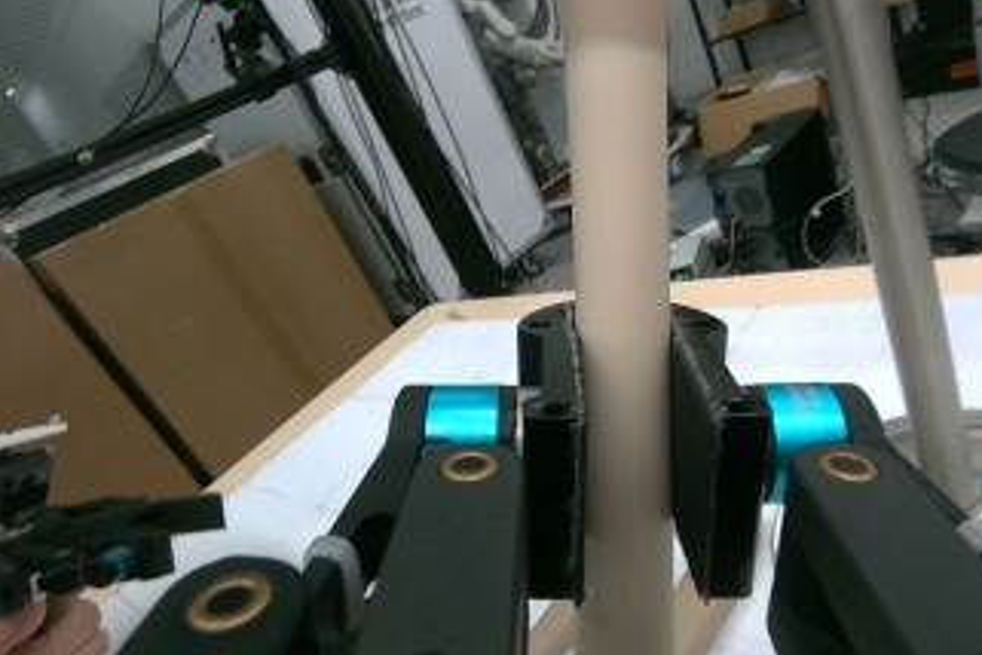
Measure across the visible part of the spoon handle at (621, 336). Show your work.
Actual size ≈ 1.3 cm
Endpoints: (581, 337), (669, 336)
Apparent size = √((669 - 581)² + (337 - 336)²) = 88 px
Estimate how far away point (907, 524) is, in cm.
6.1
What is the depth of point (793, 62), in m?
2.621
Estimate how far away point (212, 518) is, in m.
0.416
